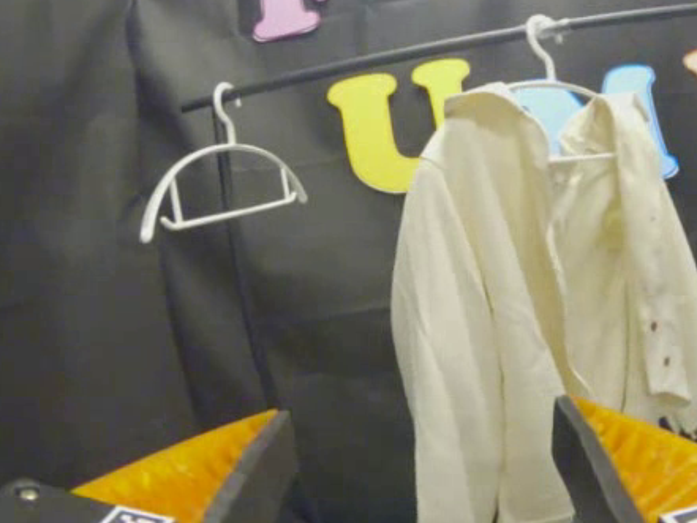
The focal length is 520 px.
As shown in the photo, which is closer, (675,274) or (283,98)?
(675,274)

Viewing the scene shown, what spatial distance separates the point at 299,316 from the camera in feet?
4.102

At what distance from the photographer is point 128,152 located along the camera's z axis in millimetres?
1221

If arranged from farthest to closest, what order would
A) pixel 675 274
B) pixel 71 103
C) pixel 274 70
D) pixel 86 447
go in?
pixel 274 70, pixel 71 103, pixel 86 447, pixel 675 274

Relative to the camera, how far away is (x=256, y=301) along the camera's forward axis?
1.264m

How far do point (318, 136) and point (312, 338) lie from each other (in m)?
0.565

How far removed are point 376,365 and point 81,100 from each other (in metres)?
1.038

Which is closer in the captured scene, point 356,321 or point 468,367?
point 468,367

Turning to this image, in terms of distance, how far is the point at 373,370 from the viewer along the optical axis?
123.6 cm

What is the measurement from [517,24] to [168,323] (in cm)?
121.6

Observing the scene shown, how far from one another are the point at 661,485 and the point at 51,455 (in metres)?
1.082

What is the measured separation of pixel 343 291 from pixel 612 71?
0.901 meters

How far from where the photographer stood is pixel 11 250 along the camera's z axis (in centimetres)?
86.7

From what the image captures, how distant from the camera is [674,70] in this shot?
3.219ft

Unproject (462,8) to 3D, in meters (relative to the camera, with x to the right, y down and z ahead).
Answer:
(0.269, -0.697, 1.066)

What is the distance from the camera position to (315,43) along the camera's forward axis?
1.153 m

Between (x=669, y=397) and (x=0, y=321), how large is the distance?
1143 millimetres

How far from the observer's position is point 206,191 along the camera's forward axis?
1250 millimetres

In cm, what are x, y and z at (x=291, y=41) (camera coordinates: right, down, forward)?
(-16.0, -62.2, 116.4)

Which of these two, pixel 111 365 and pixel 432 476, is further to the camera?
pixel 111 365

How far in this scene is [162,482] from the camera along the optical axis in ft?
0.381

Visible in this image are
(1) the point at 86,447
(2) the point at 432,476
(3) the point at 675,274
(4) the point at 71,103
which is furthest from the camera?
(4) the point at 71,103

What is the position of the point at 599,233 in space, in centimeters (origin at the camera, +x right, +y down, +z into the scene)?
(34.7, -3.4, 63.9)
